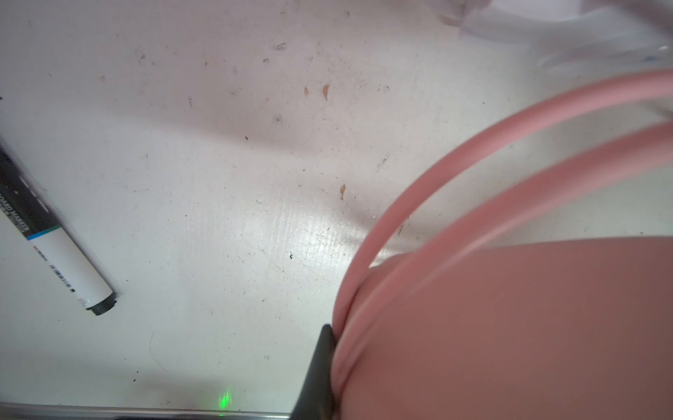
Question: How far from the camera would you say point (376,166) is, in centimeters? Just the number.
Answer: 16.9

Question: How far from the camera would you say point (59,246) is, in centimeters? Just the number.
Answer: 15.7

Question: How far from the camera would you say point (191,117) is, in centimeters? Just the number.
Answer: 14.9

